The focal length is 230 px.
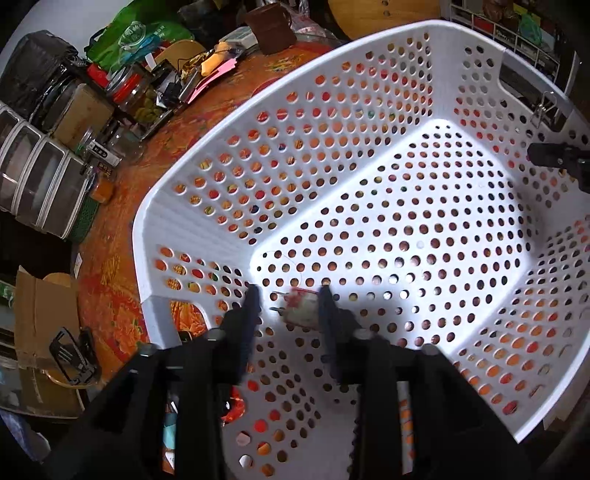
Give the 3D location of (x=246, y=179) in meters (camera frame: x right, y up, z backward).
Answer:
(-0.030, 0.040, -0.160)

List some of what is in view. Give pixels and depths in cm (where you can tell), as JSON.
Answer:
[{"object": "perforated laundry basket", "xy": [207, 155], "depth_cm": 13.3}, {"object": "glass jar", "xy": [138, 94]}, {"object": "orange patterned table", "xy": [122, 295], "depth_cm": 31.5}]

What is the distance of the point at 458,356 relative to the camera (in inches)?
4.95

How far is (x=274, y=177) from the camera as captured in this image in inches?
6.76

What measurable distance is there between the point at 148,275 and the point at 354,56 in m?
0.19

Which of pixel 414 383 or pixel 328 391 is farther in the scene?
pixel 328 391

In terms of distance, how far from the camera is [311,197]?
209 mm

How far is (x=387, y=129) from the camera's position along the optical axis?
0.606 feet

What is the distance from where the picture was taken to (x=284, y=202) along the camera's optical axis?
20.1 centimetres

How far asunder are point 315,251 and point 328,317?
11.3cm

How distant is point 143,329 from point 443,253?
15.30 inches

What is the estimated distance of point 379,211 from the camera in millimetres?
192

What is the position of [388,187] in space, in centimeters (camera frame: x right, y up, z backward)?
(9.4, 4.4, -19.6)

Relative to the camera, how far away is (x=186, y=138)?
38.6 centimetres

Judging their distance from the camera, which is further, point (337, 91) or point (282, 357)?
point (282, 357)

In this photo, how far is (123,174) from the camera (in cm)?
46.4

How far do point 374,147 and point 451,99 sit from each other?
11.3 cm
